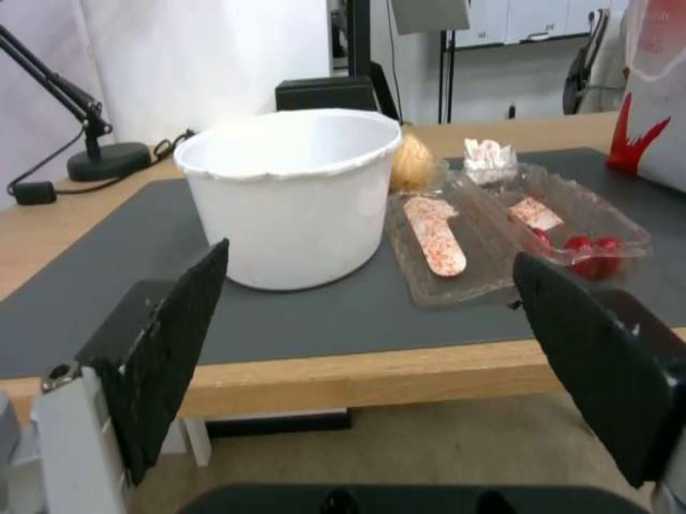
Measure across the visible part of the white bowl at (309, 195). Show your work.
Real span ≈ 18.3 cm
Endpoints: (200, 218), (389, 180)
Span in the image = √((389 − 200)² + (218 − 180)²) = 193 px
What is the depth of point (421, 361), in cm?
25.3
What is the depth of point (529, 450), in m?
1.06
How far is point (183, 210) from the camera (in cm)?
49.6
